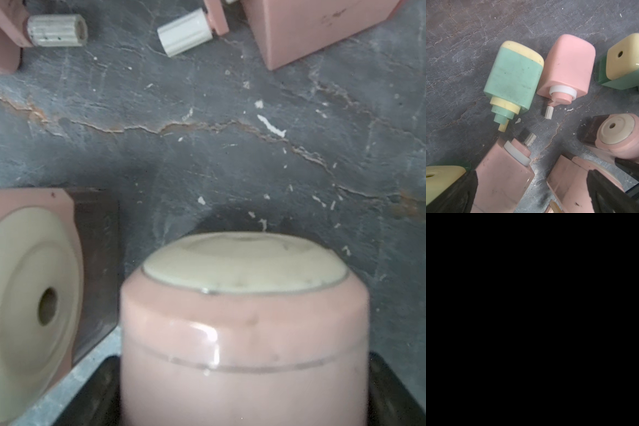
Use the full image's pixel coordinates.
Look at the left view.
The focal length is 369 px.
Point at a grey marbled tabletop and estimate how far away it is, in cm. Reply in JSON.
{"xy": [295, 143], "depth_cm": 15.4}
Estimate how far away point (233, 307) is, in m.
0.067
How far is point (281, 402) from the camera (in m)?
0.064
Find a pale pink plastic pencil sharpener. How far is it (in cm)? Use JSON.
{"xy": [244, 326], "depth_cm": 6.5}
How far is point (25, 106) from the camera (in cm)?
16.5
